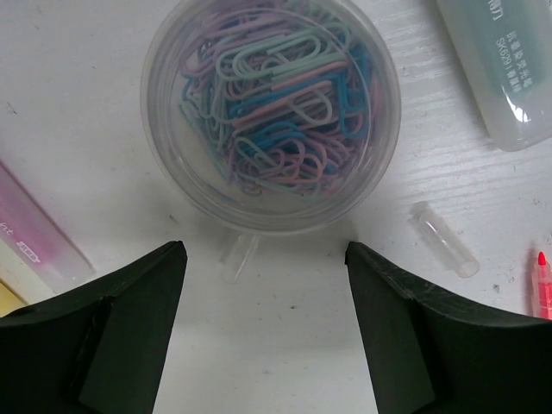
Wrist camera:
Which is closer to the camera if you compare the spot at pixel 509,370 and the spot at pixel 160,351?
the spot at pixel 509,370
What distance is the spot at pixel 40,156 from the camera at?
5.9 inches
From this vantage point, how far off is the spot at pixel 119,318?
3.5 inches
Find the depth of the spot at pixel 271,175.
3.6 inches
